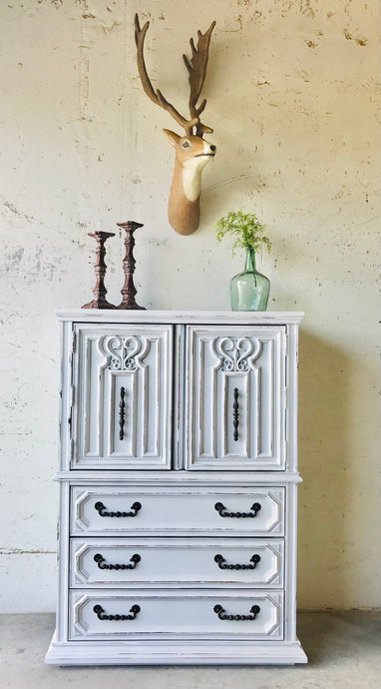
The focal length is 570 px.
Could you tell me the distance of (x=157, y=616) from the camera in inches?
91.8

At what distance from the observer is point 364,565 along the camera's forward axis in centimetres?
287

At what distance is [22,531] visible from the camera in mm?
2793

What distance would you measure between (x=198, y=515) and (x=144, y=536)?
24cm

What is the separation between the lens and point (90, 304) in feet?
8.18

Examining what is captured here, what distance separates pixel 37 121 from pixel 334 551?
2.62 m

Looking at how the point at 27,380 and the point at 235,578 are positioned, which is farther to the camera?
the point at 27,380

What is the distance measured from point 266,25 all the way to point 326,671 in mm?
3010

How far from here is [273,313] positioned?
2361 millimetres

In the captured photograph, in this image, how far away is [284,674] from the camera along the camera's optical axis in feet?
7.50

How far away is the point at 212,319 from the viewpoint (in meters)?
2.36

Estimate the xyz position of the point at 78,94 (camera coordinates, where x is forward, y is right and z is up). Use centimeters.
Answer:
(286, -56, 126)

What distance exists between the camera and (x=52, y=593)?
279cm

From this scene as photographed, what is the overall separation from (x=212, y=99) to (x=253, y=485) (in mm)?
1903

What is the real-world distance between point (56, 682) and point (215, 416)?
1196 millimetres

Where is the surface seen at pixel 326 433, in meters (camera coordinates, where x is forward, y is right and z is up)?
(2.88, 0.69, -0.45)

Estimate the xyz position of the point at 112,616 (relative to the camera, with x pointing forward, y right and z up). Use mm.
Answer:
(2312, -318, -1105)

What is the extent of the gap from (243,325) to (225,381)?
249 mm

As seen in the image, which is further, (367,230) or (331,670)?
(367,230)

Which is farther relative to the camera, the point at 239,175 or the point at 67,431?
the point at 239,175

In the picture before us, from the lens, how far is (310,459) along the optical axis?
9.42ft
